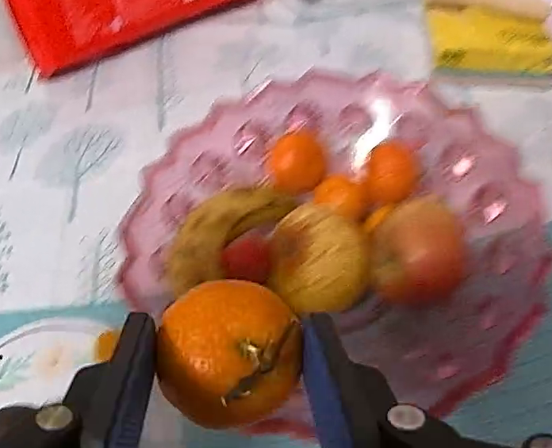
At what distance from the camera does the surface at x=216, y=143 appear?
Answer: approximately 36.5 cm
Give the 3D distance separating the surface at x=163, y=405 and the surface at x=47, y=45.
Answer: approximately 43.9 cm
what is distance of the surface at x=30, y=124 to the camera
Answer: approximately 50.3 cm
By how much does the camera's distance to the surface at x=513, y=47 exceed its distance to the surface at x=189, y=259?
Answer: approximately 10.8 cm
camera to the surface at x=163, y=405 distance pls
Answer: approximately 30.5 cm
Checking: how far is the surface at x=189, y=259 from the surface at x=216, y=143?
Answer: approximately 11.1 cm
Given the surface at x=47, y=45 and the surface at x=469, y=419, return the one closer to the camera.
Answer: the surface at x=469, y=419
